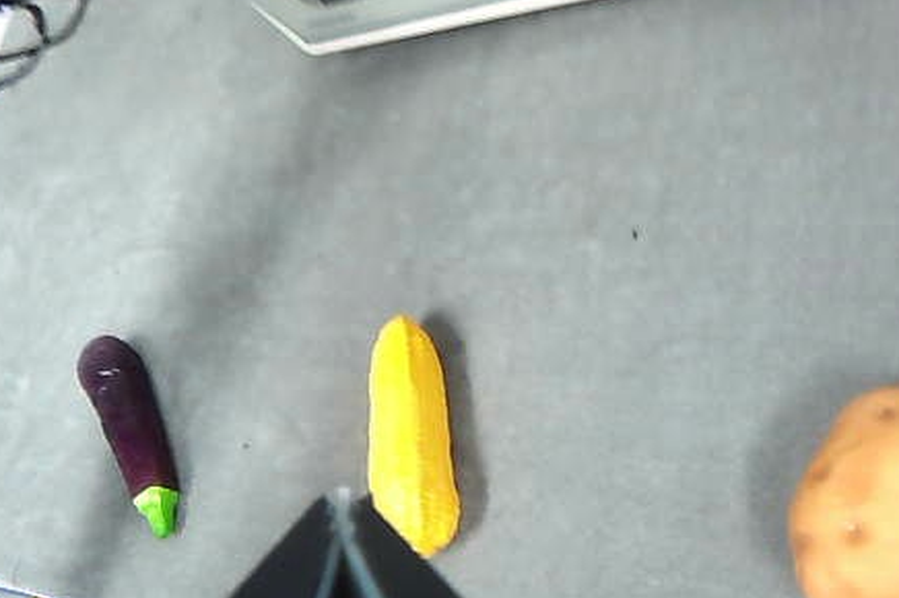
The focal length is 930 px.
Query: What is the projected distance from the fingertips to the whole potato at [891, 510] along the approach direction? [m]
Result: Approx. 0.169 metres.
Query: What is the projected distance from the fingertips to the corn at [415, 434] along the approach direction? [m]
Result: Approx. 0.318 metres.
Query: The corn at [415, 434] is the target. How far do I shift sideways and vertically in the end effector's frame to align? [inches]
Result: Move the gripper 1.4 inches right and 5.9 inches down.
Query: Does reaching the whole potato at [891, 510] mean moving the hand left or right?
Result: Pretty sure it's right.
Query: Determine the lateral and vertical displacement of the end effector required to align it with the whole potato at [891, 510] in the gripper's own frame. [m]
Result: Shift 0.191 metres right and 0.103 metres down.
